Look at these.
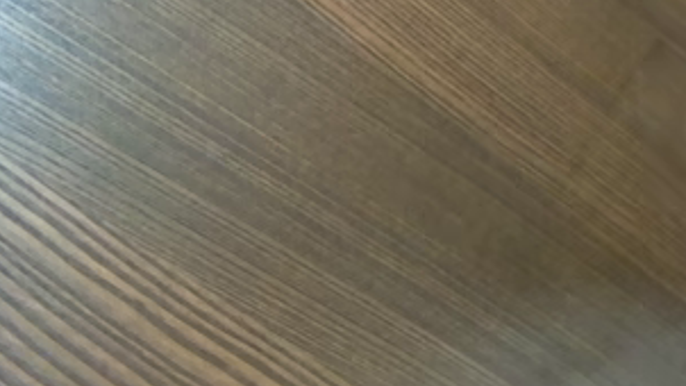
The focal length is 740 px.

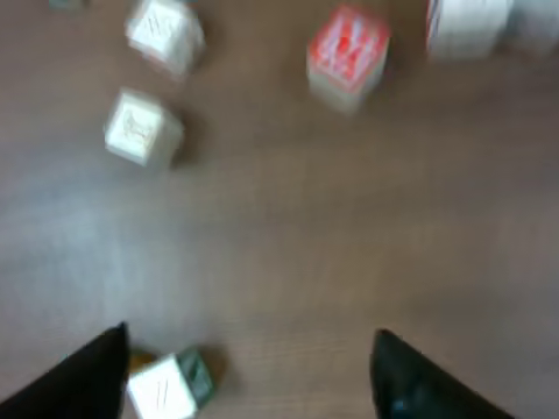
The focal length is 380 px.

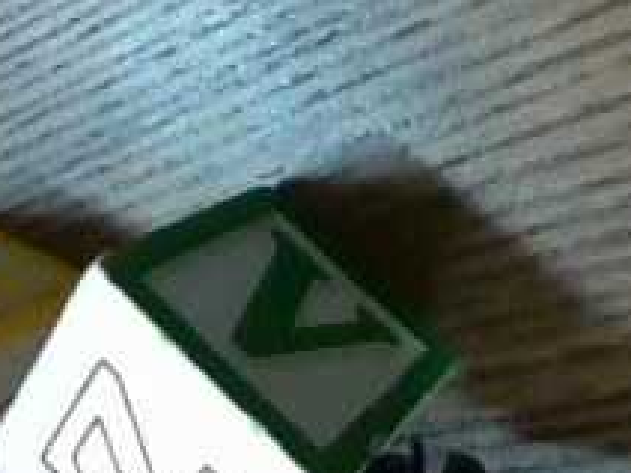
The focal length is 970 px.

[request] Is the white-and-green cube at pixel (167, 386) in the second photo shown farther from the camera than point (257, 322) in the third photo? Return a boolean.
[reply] true
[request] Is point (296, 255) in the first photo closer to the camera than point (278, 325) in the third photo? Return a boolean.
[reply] false
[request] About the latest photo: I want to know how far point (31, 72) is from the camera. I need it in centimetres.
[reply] 12.8
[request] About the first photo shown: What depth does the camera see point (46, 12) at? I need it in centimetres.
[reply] 27.9
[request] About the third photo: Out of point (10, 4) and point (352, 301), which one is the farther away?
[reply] point (10, 4)
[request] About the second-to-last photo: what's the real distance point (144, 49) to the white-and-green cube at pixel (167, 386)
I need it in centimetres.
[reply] 18.9
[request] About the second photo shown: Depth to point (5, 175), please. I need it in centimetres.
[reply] 25.3
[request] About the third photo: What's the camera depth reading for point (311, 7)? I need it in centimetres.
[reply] 10.4
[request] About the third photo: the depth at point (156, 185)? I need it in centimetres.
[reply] 12.2
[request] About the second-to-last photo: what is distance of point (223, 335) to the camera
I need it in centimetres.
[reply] 21.7
